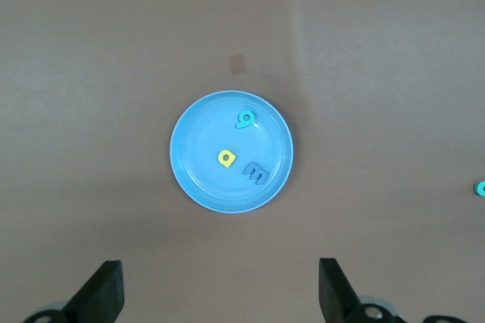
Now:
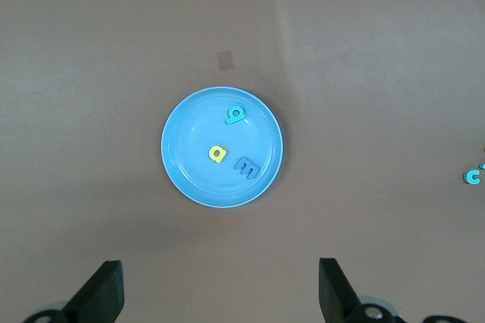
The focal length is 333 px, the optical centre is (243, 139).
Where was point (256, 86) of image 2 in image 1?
[268, 90]
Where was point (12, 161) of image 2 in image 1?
[18, 160]
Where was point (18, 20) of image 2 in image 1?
[29, 17]
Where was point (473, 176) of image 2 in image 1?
[484, 188]
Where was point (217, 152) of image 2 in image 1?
[226, 156]
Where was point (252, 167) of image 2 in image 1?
[261, 173]
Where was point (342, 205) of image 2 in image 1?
[351, 213]
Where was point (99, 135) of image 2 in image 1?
[107, 136]
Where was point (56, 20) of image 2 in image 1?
[67, 19]
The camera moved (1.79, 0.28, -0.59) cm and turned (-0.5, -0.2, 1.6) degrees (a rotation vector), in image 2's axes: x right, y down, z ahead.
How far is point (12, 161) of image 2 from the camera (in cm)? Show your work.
Match in image 1: (18, 160)
Lens distortion: small
With the camera's turn undone = (18, 160) rotated by (0.5, 0.2, -1.6) degrees = (20, 163)
Parallax in x = 20 - 12 = 8 px, too small to triangulate
Depth by eye ≈ 57.1 cm
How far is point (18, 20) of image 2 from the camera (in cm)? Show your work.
Match in image 1: (29, 17)
Lens distortion: small
With the camera's turn undone = (29, 17) rotated by (0.5, 0.2, -1.6) degrees = (27, 20)
Parallax in x = 27 - 18 = 9 px, too small to triangulate
Depth by eye ≈ 54.9 cm
